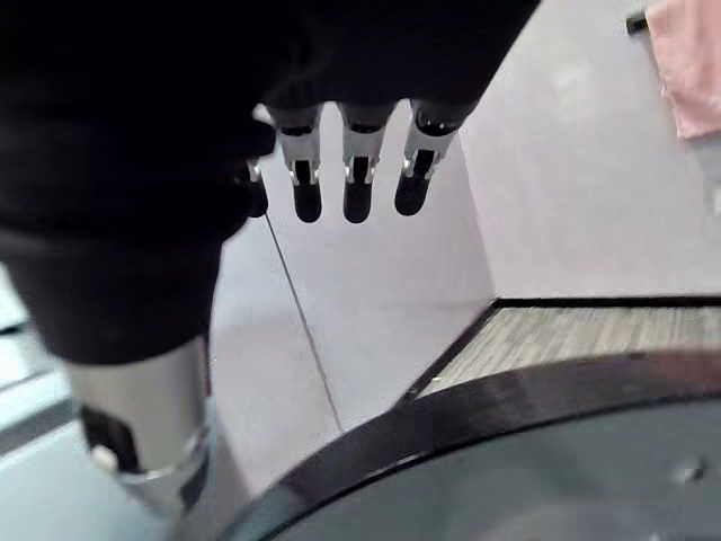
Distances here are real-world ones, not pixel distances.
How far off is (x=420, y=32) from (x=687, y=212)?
4.651 ft

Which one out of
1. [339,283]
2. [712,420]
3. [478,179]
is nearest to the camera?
[712,420]

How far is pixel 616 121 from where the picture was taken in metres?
1.087

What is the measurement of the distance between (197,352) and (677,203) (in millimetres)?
1442

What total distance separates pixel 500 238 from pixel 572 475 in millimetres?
1445

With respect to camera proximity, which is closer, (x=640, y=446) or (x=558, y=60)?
(x=640, y=446)

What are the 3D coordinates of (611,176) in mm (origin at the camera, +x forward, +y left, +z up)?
(1139, -832, 368)

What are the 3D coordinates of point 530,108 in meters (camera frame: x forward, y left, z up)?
(1.204, -0.603, 0.619)

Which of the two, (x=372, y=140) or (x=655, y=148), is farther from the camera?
(x=655, y=148)

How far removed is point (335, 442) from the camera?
0.089 m

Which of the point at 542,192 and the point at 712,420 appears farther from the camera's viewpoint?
the point at 542,192

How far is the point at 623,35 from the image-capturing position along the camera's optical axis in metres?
1.018

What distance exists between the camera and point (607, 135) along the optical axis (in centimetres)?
111.2

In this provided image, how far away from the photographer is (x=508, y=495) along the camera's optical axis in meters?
0.078

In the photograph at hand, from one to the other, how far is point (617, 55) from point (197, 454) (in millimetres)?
1456

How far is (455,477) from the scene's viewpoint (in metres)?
0.075

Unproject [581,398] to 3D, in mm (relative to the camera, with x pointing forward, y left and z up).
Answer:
(72, -46, -22)

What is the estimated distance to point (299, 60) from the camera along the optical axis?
62mm

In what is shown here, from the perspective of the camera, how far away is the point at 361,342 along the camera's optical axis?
965mm

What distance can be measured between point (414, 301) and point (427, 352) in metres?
0.177

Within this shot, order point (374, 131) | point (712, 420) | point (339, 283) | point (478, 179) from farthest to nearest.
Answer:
1. point (478, 179)
2. point (339, 283)
3. point (374, 131)
4. point (712, 420)

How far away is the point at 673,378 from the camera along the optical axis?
0.221ft

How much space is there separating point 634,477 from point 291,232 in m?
0.812
